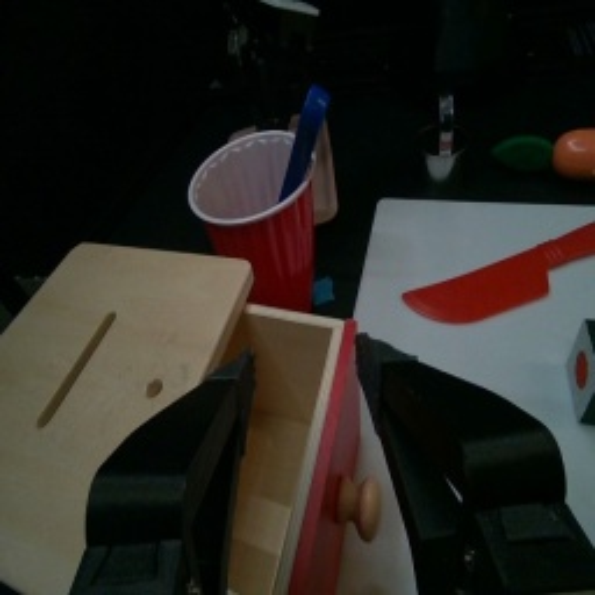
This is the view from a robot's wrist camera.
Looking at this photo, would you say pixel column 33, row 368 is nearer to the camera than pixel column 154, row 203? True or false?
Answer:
True.
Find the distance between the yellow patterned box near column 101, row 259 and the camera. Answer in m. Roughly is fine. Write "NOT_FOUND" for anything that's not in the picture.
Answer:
NOT_FOUND
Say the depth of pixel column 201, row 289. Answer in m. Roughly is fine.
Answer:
0.20 m.
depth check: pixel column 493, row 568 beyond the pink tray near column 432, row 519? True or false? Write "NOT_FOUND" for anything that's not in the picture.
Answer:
NOT_FOUND
